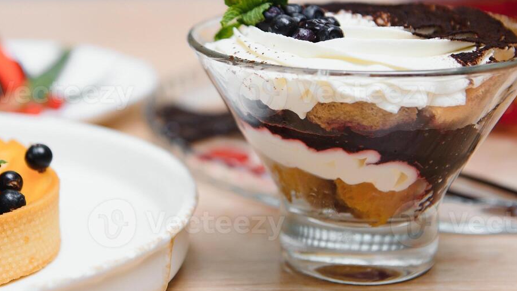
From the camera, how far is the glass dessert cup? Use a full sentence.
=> The distance between the camera and the glass dessert cup comes out to 39.8 centimeters.
